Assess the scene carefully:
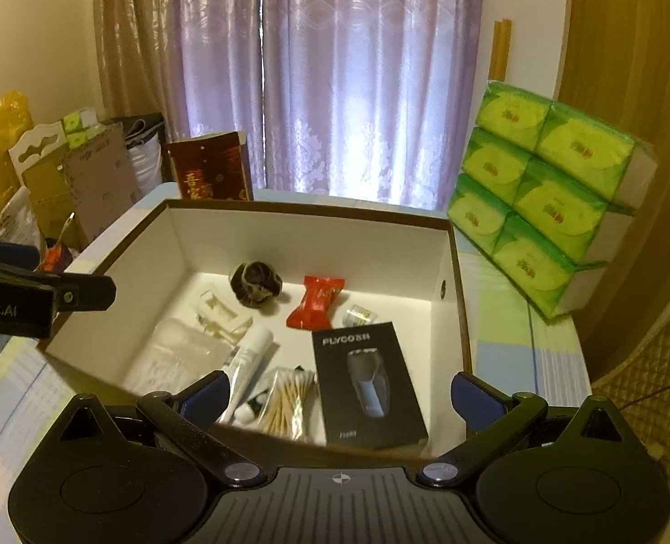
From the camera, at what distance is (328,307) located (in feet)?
1.268

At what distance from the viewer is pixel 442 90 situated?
1.120 metres

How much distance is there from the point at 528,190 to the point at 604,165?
12.3 centimetres

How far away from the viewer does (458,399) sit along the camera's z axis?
4.76 inches

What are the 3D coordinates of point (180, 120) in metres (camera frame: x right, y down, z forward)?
(-0.742, -0.739, 1.390)

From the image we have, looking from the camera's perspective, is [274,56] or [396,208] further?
[274,56]

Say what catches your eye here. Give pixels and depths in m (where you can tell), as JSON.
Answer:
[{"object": "black box", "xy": [369, 382], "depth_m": 0.276}, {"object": "carton", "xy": [449, 269]}]

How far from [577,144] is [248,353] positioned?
44.3cm

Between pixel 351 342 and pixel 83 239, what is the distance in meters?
1.177

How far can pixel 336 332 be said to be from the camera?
320 mm

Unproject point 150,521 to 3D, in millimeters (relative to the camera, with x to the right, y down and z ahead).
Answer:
(-30, 39, 36)

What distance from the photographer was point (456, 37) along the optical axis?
3.198 ft

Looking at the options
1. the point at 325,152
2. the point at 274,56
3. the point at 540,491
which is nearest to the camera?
the point at 540,491

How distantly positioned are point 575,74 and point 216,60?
139.2 cm

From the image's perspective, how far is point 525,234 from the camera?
397mm

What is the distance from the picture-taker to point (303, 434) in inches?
10.39

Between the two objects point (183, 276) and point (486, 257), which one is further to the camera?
point (486, 257)

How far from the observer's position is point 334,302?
41.1cm
